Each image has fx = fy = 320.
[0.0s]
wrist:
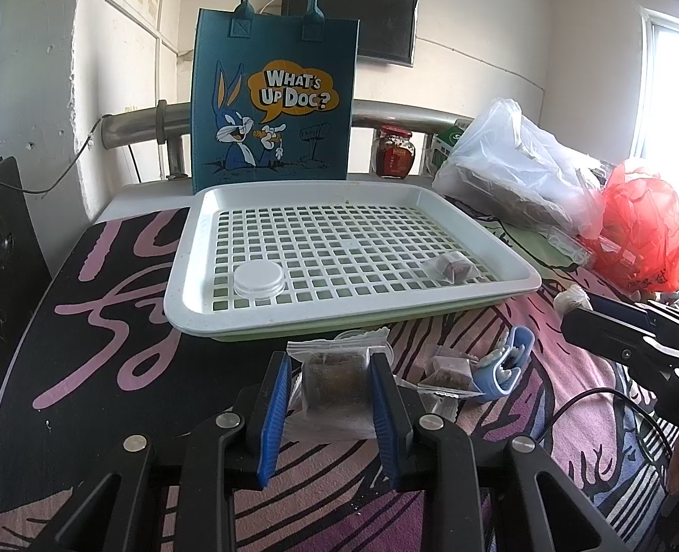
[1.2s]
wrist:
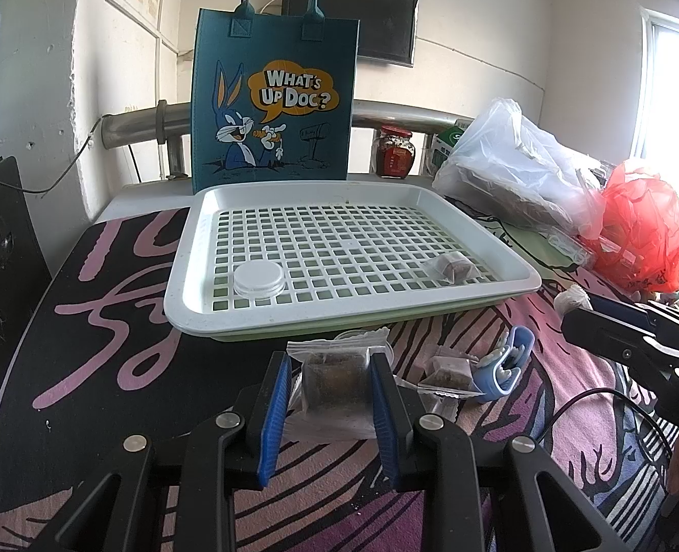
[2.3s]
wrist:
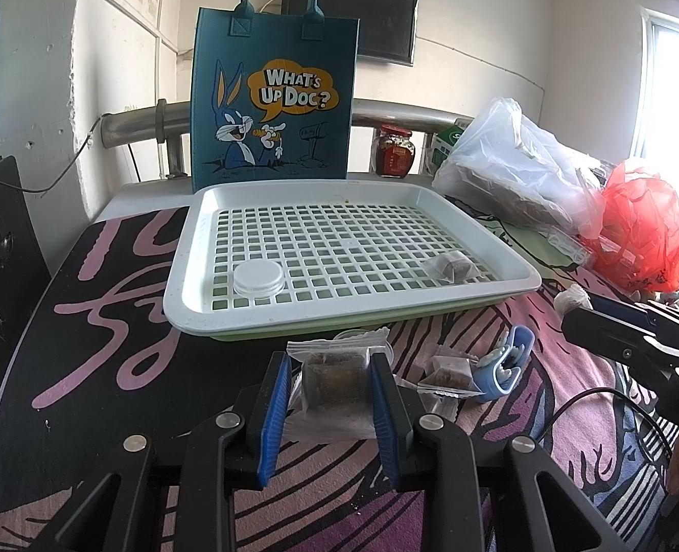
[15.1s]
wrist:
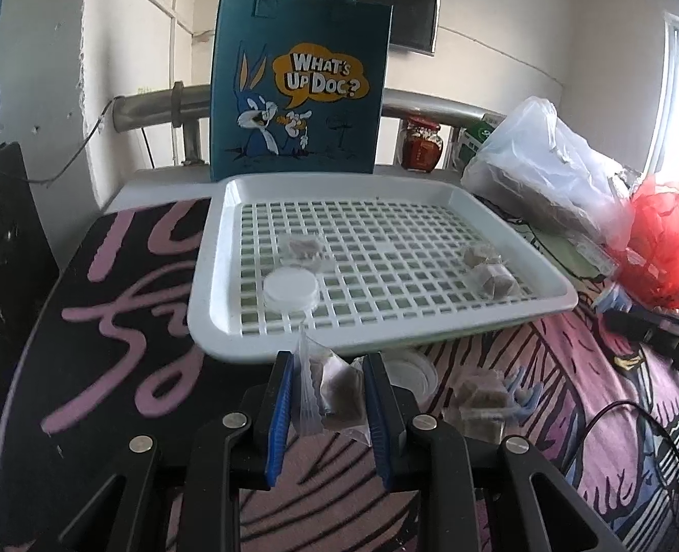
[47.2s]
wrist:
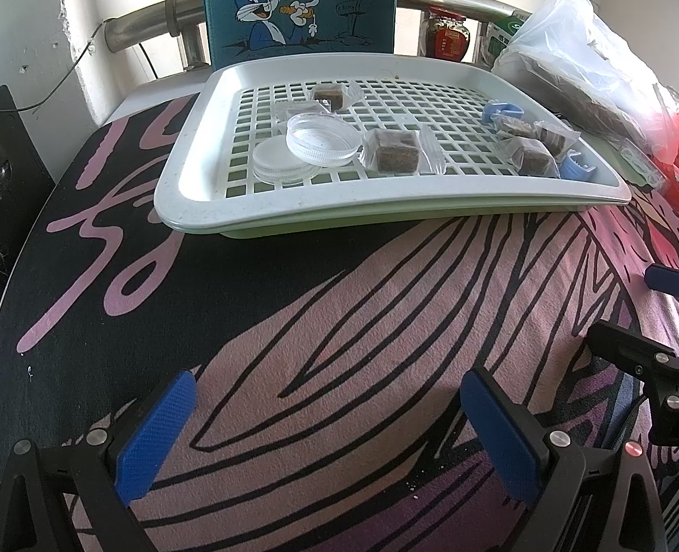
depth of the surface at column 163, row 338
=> 118 millimeters
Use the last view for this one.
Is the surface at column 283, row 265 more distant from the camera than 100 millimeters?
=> Yes
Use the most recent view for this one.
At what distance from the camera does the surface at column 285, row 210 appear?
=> 115 millimeters
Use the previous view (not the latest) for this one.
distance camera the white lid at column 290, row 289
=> 209 millimeters
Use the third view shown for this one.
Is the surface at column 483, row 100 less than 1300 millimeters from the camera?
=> No
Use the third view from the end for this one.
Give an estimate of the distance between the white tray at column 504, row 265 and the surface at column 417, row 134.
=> 465 millimeters
